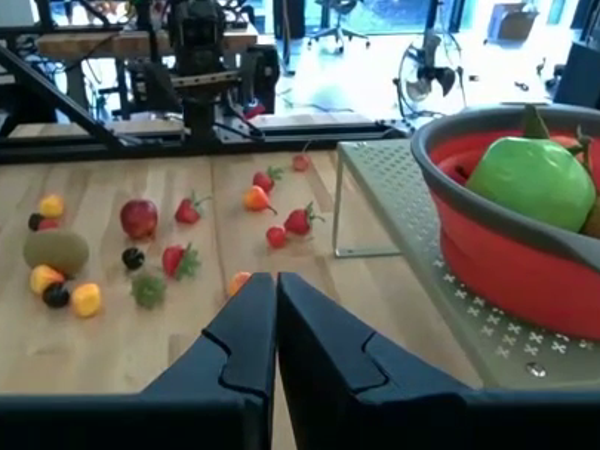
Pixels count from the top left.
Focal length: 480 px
1. How far is pixel <308, 24> located from pixel <430, 24>?
1: 91.2cm
2: 136.9cm
3: 205.7cm
1
2. How much distance separates the camera from pixel <566, 243>?
1: 21.8cm
2: 12.2cm
3: 3.8cm
4: 6.8cm
1
3. closest to cam between pixel <294, 18> and pixel <0, 316>?
1: pixel <294, 18>
2: pixel <0, 316>
2
4. I want to know how far pixel <350, 136> is from the camera.
1: 84.6cm
2: 50.3cm
3: 30.0cm
4: 142.0cm
1
5. Is pixel <430, 24> or is pixel <148, 342> the farther one from the camera?
1: pixel <148, 342>
2: pixel <430, 24>
2
6. how far away is pixel <308, 24> from the camera in this shot
1: 624.3cm
2: 383.4cm
3: 1016.6cm
4: 1655.4cm
2
